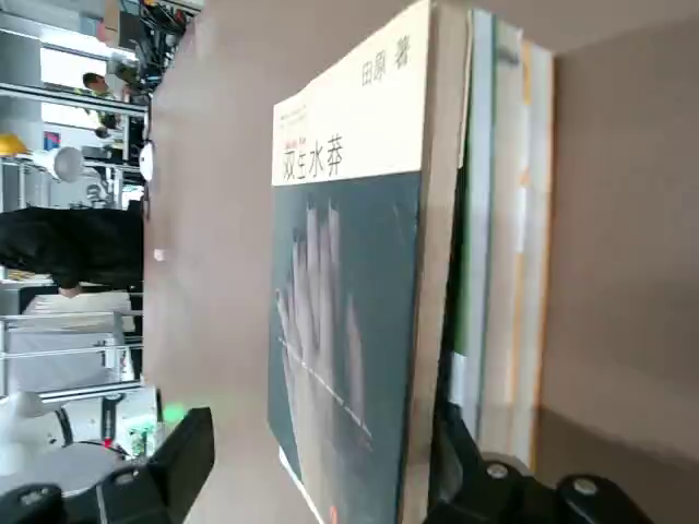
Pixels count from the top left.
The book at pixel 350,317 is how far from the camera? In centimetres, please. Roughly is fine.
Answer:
17 cm
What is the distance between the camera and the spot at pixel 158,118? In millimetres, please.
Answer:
1421 mm
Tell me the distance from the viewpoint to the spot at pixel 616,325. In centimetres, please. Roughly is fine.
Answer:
14 cm
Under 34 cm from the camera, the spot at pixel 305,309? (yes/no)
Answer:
Yes
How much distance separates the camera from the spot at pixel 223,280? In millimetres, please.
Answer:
608 mm
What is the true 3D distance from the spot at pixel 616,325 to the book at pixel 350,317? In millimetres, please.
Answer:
95 mm
